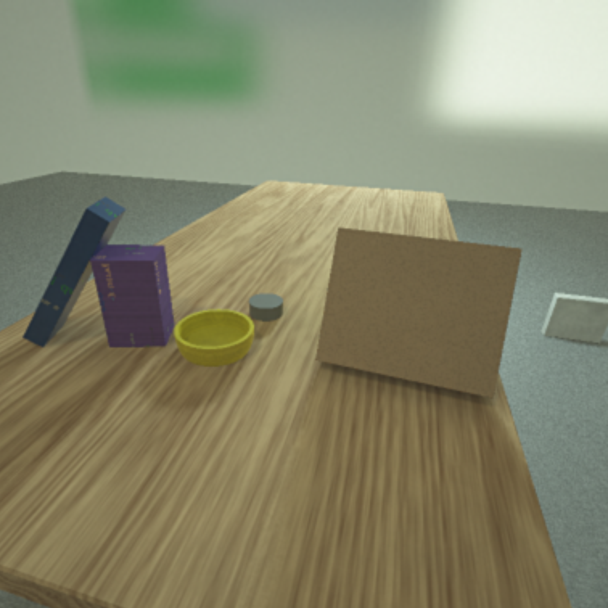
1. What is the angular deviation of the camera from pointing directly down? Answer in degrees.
Approx. 63°
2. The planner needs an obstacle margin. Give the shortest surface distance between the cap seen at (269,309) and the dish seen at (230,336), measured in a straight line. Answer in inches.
Approx. 1.3 inches
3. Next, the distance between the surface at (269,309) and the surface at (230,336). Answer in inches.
Approx. 2.6 inches
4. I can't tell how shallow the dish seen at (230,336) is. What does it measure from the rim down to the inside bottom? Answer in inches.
Approx. 0.8 inches
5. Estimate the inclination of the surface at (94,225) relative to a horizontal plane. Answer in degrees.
Approx. 90°
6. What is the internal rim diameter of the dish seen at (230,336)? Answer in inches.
Approx. 3.1 inches
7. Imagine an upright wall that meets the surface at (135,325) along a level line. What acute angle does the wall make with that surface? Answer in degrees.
Approx. 0°
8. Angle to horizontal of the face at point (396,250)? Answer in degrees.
Approx. 64°
